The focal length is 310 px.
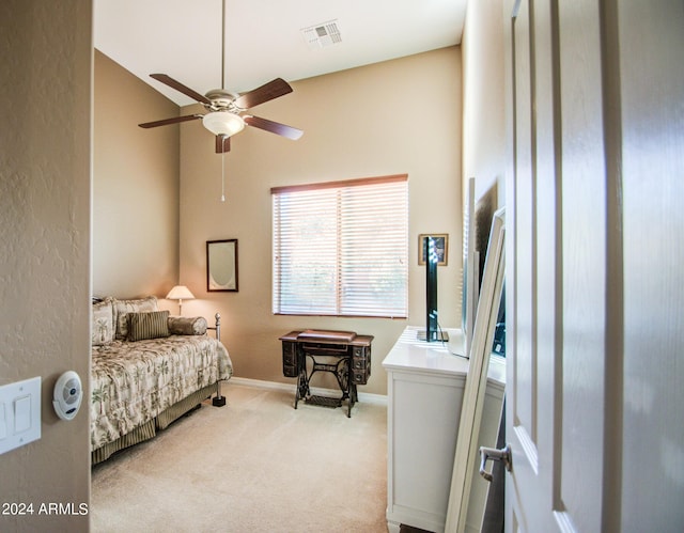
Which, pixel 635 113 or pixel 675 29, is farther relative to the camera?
pixel 635 113

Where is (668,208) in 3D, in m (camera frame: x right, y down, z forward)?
(0.30, -0.05, 0.29)

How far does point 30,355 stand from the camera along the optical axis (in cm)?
60

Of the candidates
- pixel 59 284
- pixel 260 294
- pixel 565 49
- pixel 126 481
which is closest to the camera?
pixel 565 49

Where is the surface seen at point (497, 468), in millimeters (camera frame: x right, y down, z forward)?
(489, 635, 983)

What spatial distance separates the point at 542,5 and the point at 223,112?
7.24ft

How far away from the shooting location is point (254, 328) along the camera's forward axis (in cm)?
402

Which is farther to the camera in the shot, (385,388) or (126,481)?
(385,388)

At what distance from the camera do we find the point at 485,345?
4.47ft

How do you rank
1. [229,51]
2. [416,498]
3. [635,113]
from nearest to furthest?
1. [635,113]
2. [416,498]
3. [229,51]

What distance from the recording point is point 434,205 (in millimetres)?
3363

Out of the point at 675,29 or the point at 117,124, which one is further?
the point at 117,124

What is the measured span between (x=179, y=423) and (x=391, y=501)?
2225mm

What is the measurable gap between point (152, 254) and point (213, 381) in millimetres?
1953

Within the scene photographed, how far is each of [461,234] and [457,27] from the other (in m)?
1.99

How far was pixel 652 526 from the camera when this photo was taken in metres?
0.30

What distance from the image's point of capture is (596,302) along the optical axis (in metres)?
0.40

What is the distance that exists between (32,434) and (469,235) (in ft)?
6.76

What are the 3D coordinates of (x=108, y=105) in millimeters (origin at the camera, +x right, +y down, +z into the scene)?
(-2645, -1828, 3541)

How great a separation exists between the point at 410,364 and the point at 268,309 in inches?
105

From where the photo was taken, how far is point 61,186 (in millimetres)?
655

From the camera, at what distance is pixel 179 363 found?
2.89 metres

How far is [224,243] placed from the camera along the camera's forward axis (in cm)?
420
